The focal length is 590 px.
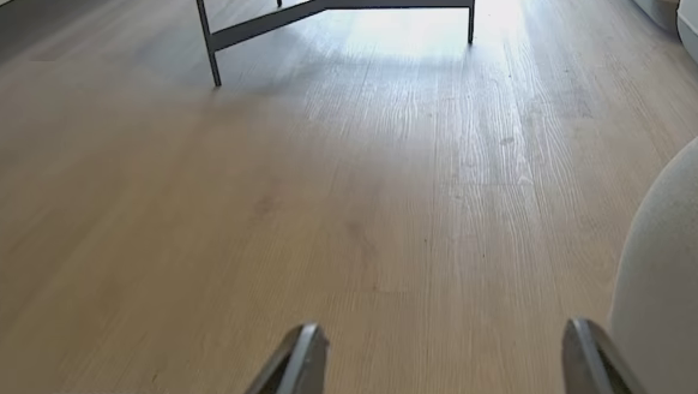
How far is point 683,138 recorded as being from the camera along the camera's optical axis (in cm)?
114.2

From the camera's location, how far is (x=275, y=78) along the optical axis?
1537 mm

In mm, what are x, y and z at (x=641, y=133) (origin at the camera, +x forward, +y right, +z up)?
(1166, 597, 131)

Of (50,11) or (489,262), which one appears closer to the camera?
(489,262)

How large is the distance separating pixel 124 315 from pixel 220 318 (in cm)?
13.3

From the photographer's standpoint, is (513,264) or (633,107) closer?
(513,264)

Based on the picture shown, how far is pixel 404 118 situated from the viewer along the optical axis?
1300mm

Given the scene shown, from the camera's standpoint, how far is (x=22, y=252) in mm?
1001

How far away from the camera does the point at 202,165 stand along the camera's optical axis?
1.191m

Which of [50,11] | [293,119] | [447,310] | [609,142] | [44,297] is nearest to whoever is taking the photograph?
[447,310]

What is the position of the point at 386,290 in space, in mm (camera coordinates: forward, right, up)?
(838, 54, -132)

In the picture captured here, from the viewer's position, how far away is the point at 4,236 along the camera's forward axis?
3.418 ft

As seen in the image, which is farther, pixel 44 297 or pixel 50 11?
pixel 50 11

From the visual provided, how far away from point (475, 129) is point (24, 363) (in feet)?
2.870

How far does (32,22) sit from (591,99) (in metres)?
1.749

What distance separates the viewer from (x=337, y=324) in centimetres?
78.7

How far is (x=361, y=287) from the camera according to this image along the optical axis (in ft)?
2.783

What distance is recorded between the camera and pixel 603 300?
30.39 inches

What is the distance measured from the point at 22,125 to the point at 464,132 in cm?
95.0

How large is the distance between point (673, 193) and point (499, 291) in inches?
15.24

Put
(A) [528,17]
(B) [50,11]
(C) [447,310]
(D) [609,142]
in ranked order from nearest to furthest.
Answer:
(C) [447,310] < (D) [609,142] < (A) [528,17] < (B) [50,11]

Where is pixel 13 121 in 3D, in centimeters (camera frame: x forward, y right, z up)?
(142.8, -72.3, 15.9)

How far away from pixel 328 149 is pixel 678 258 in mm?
855
